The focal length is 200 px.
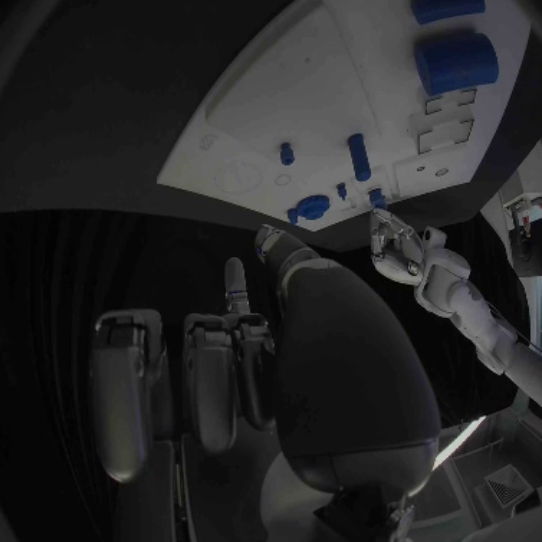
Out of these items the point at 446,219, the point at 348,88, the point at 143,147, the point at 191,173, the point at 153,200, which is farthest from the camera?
the point at 446,219

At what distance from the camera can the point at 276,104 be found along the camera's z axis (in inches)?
5.11

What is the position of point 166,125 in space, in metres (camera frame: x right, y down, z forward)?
(-0.097, -0.109, 0.147)

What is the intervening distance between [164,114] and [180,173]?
0.07 metres

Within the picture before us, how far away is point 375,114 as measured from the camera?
0.510ft

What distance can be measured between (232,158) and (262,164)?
38mm

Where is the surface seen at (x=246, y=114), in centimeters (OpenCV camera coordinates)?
(-2.0, -9.9, 13.4)

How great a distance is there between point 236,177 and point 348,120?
14.3 cm

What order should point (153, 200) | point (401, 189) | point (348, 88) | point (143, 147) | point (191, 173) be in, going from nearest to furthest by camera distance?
point (348, 88) → point (143, 147) → point (191, 173) → point (153, 200) → point (401, 189)

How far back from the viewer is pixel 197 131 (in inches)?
6.12

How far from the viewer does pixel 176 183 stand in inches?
8.46

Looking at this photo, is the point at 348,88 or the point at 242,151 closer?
the point at 348,88

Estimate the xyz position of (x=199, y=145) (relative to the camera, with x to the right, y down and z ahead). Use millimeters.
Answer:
(-72, -101, 172)

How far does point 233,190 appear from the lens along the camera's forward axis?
0.26m

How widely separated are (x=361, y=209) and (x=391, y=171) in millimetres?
139

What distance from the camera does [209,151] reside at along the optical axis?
0.600 ft

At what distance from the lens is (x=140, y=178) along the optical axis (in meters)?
0.20

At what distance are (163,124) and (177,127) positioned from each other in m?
0.01

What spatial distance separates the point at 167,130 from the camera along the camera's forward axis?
0.499ft

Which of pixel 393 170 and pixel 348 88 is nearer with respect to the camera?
pixel 348 88

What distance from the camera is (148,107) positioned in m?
0.12

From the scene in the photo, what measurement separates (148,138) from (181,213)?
15.1cm

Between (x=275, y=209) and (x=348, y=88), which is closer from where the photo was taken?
(x=348, y=88)
